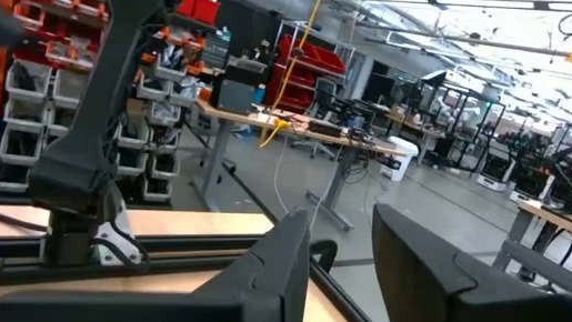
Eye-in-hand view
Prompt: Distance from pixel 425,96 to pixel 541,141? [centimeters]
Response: about 167.3 cm

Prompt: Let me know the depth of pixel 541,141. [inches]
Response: about 187.1 in

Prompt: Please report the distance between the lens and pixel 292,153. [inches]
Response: about 182.7 in

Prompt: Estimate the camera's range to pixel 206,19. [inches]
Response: about 75.0 in

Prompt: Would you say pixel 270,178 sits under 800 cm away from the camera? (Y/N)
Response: Y

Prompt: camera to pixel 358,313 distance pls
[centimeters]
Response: about 54.2 cm

